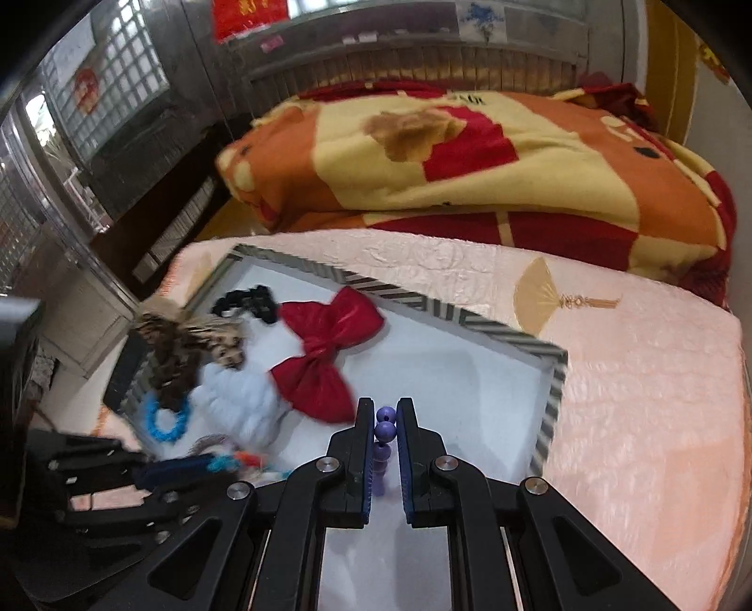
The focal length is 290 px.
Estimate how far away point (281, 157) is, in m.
0.23
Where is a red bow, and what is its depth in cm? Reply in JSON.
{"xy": [309, 380], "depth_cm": 19.9}
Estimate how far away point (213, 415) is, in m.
0.18
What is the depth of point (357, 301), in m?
0.23
